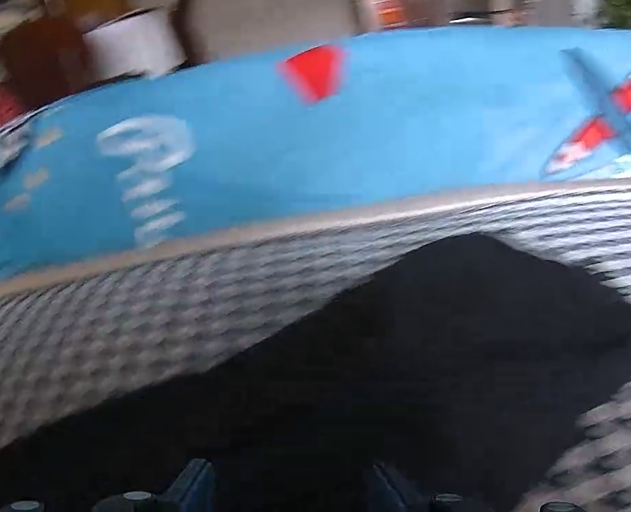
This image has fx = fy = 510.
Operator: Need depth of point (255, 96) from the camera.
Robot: About 47.7 cm.
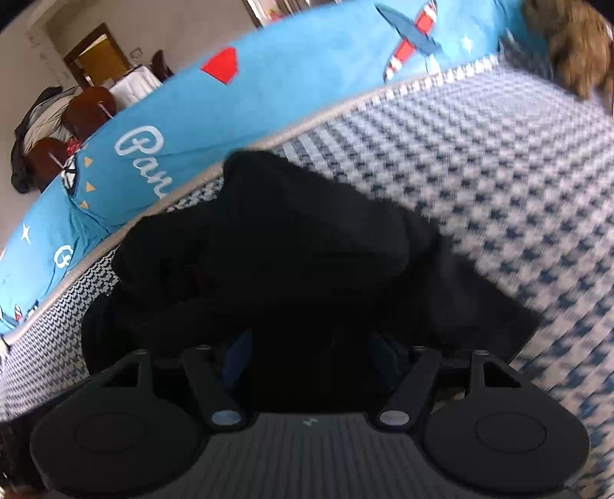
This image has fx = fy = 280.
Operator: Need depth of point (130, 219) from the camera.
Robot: About 41.5 cm.
